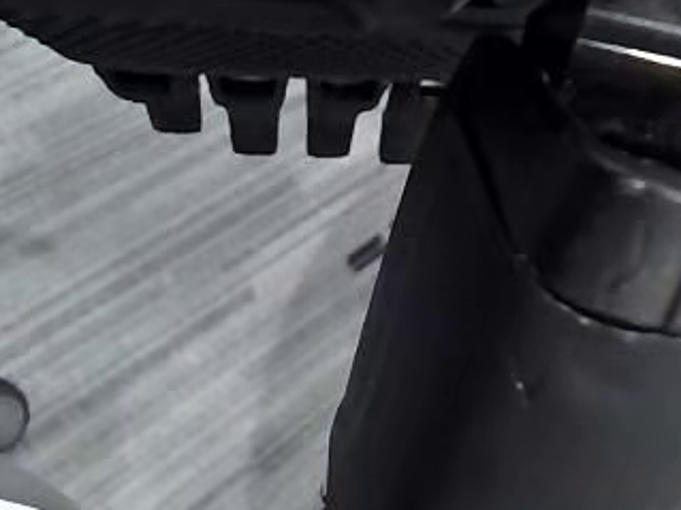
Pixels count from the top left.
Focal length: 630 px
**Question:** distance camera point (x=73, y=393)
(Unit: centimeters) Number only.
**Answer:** 59.0

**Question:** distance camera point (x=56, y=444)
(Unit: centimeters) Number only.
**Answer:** 58.3

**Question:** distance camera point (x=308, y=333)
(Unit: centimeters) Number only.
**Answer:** 68.0

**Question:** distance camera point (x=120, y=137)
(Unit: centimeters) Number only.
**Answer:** 61.6

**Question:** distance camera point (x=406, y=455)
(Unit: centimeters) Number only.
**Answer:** 6.4

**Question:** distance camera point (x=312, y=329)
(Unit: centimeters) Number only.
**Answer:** 68.2

